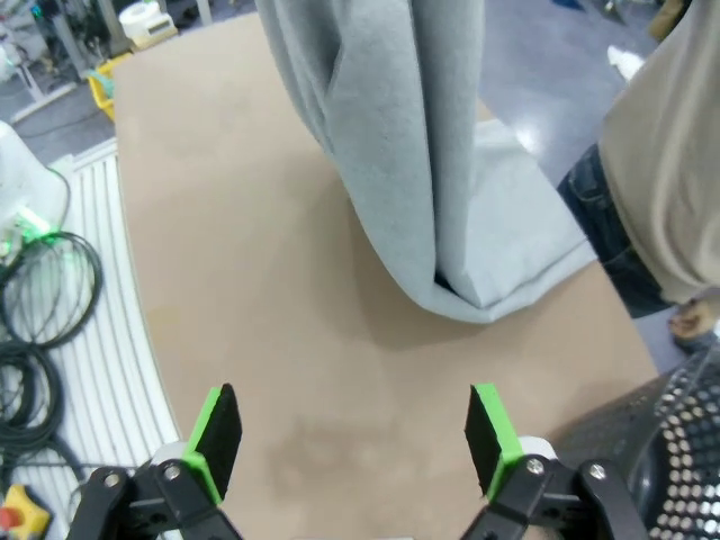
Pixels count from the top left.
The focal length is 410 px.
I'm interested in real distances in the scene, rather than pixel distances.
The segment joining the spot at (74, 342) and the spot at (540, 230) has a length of 756 mm.
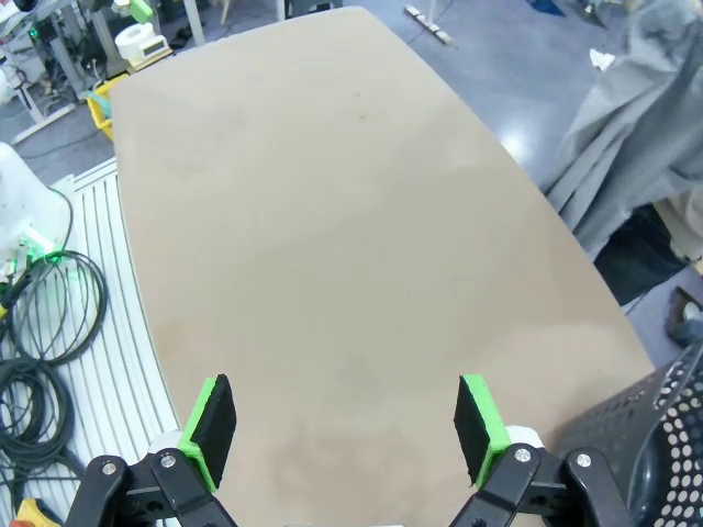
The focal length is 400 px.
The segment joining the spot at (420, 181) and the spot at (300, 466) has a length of 410 mm.
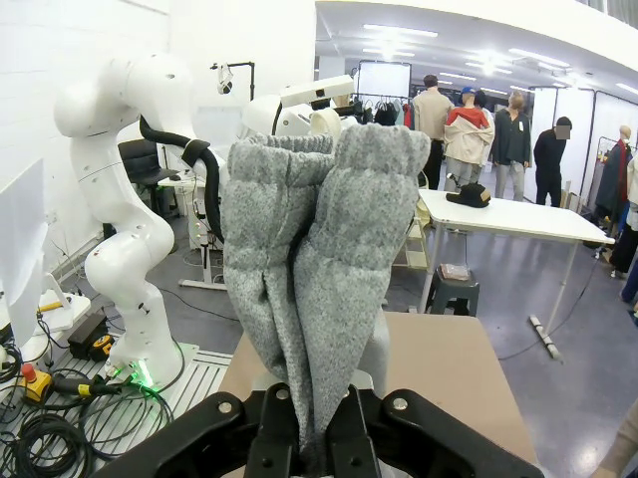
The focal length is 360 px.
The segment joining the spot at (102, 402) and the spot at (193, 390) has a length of 238 mm.
